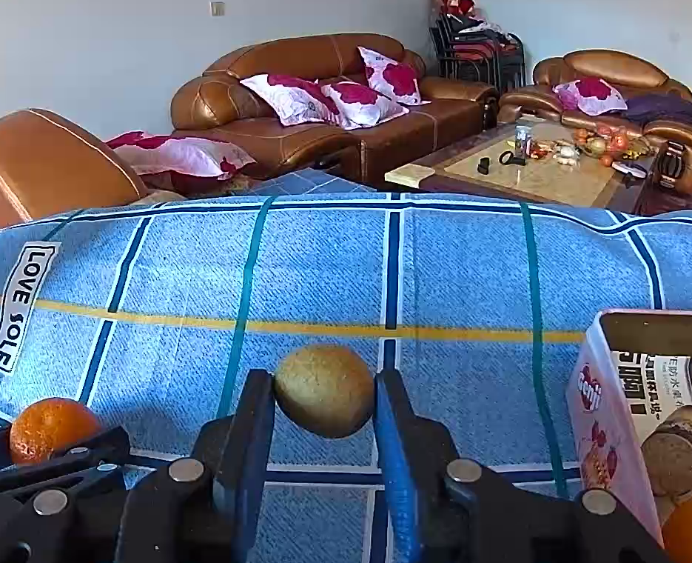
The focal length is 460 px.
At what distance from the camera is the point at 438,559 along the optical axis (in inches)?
2.61

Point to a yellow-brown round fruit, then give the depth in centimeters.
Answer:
(326,390), 11.2 centimeters

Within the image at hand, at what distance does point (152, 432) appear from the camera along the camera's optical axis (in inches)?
7.83

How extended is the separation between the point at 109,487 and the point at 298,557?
77mm

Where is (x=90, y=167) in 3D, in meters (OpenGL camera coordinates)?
(-0.563, 0.249, -0.871)

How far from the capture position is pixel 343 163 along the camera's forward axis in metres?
1.984

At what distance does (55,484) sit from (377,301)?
6.94 inches

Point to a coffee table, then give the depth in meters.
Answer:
[529, 174], 1.435 meters

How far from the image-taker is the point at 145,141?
51.16 inches

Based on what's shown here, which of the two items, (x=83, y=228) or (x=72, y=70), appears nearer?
(x=83, y=228)

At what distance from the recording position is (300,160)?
1.818 meters

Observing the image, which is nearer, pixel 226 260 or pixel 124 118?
pixel 226 260

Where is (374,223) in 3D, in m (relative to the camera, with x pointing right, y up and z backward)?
(0.016, 0.033, -0.259)

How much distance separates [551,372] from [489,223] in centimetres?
9.2

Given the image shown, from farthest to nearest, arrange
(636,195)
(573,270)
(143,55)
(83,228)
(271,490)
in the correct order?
(143,55) > (636,195) > (83,228) > (573,270) > (271,490)

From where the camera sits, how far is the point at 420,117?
2.510 meters

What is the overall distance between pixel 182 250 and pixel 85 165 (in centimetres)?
81.1

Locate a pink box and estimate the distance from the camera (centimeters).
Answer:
(610, 422), 15.0 centimeters

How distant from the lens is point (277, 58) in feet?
7.842

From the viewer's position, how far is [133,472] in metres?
0.180
